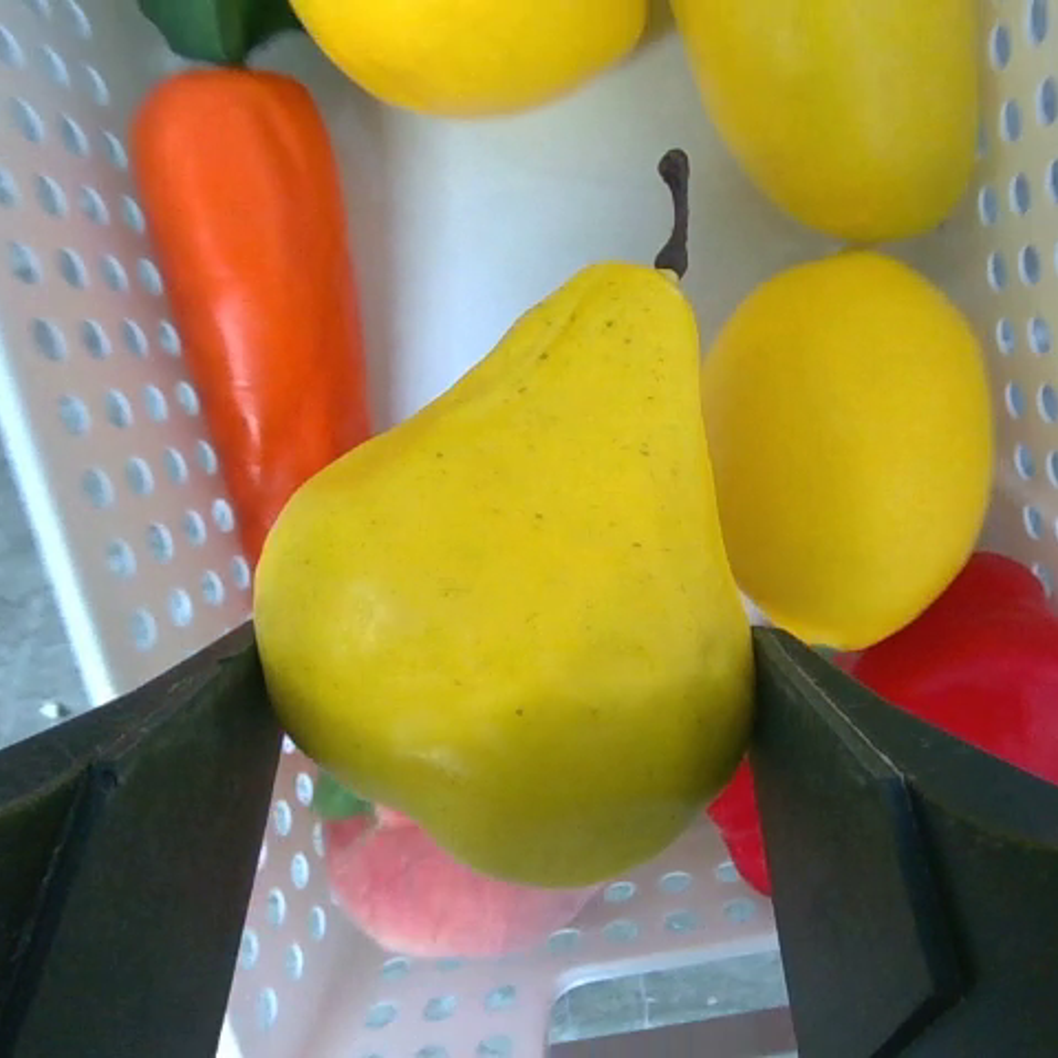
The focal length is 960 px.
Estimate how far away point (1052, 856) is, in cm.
5.7
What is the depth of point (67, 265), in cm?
19.5
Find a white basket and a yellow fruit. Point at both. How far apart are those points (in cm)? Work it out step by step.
White basket: pixel (492, 203), depth: about 23.9 cm
Yellow fruit: pixel (849, 424), depth: about 18.0 cm
Offset in the image plane: about 9.4 cm
Depth offset = 23.9 - 18.0 = 5.9 cm
Total distance = sqrt(offset in the image plane^2 + depth offset^2) = sqrt(9.4^2 + 5.9^2) = 11.1 cm
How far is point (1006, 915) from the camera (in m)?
0.062
